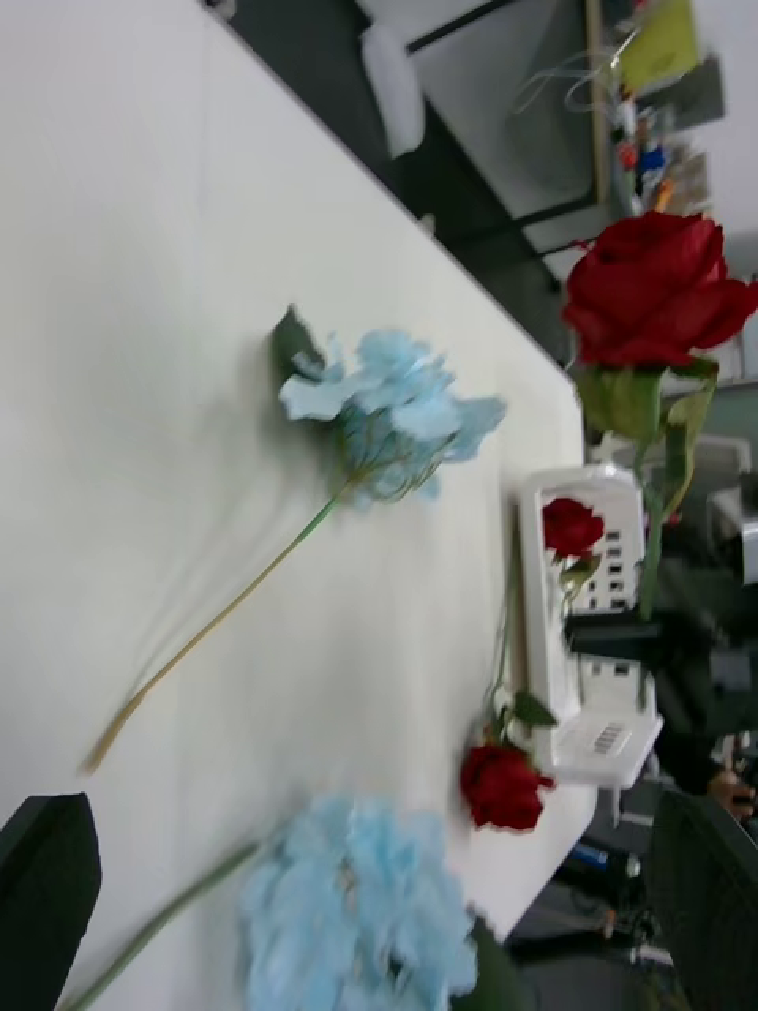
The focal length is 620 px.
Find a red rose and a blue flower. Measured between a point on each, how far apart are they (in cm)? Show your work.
Red rose: at (493, 784), depth ≈ 56.7 cm
Blue flower: at (340, 904), depth ≈ 33.1 cm
Difference in the image plane ≈ 13.4 cm
Depth difference = 56.7 − 33.1 = 23.6 cm
Straight-line distance = √(difference in the image plane² + depth difference²) = √(13.4² + 23.6²) = 27.1 cm
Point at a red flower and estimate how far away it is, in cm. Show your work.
Location: (569, 528)
Edges: (574, 499), (574, 556)
Size in the image = 556 − 499 = 57 px
True size ≈ 7.2 cm
Distance = focal length × true size ÷ size in the image = 620 × 7.2 ÷ 57 = 78.3 cm
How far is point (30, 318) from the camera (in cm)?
26.7
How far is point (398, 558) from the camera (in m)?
0.521
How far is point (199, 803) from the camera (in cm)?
32.4
